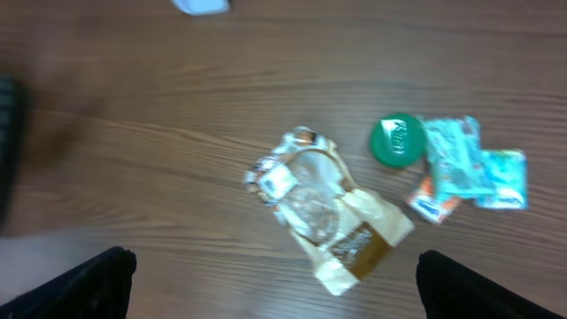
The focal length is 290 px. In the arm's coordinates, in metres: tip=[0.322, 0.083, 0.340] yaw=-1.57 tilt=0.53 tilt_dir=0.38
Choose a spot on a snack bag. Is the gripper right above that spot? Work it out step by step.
Snack bag: at (345, 225)
Where the gripper would land: (330, 196)
Offset right in the picture ≈ 0.022 m
Offset up in the picture ≈ -0.040 m
Picture right, in the arm's axes = (cos(yaw), sin(yaw)) = (cos(-1.57), sin(-1.57)) = (0.001, -1.000)
Picture up, in the arm's axes = (-sin(yaw), cos(yaw)) = (1.000, 0.001)
Move = offset right · picture right + offset up · picture up = 0.022 · (0.001, -1.000) + (-0.040) · (1.000, 0.001) = (-0.040, -0.022) m
Goal = tip + move = (0.322, 0.083) + (-0.040, -0.022) = (0.282, 0.061) m
Distance to move = √((-0.040)² + (-0.022)²) = 0.046 m
Lined up (within 0.02 m)? 0.046 ≥ 0.02, so no
